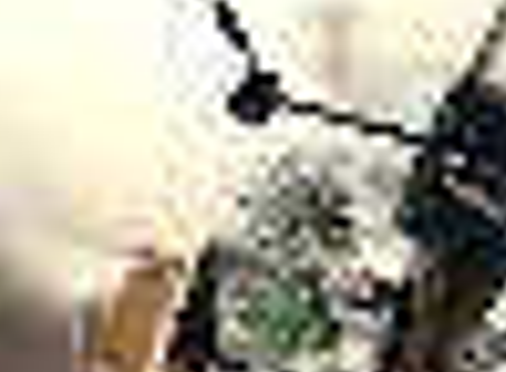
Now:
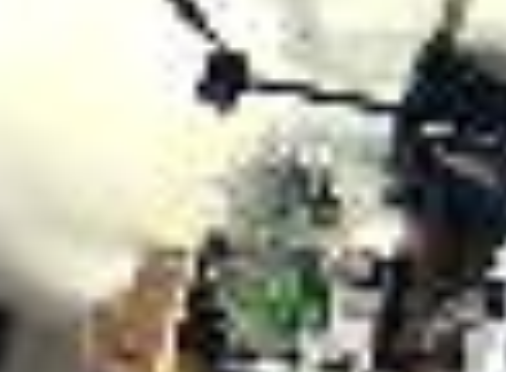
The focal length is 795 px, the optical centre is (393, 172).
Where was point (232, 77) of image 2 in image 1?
[263, 96]
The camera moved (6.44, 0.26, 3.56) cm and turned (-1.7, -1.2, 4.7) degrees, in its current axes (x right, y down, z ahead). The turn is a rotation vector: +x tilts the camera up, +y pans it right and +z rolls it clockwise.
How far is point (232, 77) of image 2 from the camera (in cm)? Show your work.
Match in image 1: (263, 96)
Lens distortion: small
Without the rotation = (263, 96) rotated by (1.7, 1.2, -4.7) degrees = (273, 83)
Disparity in x = 273 - 232 = 41 px
Pixels from centre = 273 - 393 = -120 px
Depth = (focal length * move right - pixels from centre * move ahead) / disparity = (795 * 6.44 - (-120) * 3.56) / 41 = (5119.8 - (-427.2)) / 41 = 5547 / 41 = 135.3 cm
